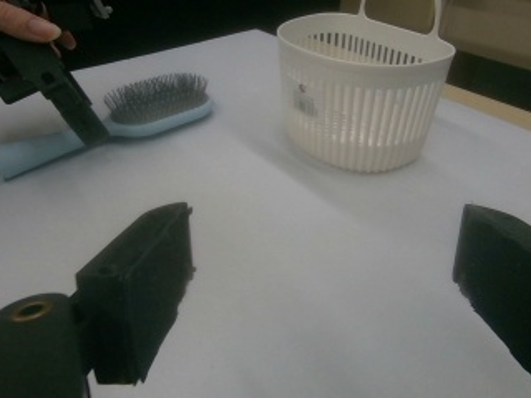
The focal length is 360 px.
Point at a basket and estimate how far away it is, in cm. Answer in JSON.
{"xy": [360, 106], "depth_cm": 30.4}
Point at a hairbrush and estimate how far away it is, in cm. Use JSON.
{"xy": [155, 103], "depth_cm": 40.4}
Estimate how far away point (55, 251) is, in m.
0.269
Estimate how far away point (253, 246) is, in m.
0.276
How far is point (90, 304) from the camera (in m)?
0.064
